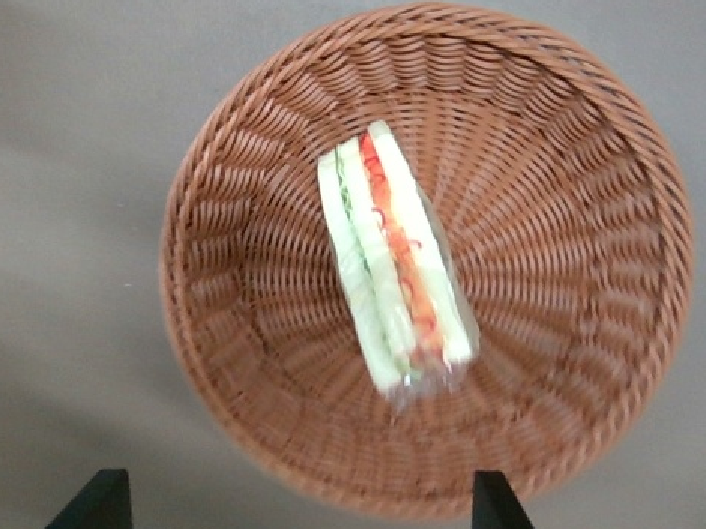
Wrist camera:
[request] If this photo were cropped to just its right half, would most of the basket at (570, 212) survive the crop?
[reply] yes
[request] Which direction of camera yaw, right or left, would take the basket at (570, 212) farther from the middle of the image?
[reply] left
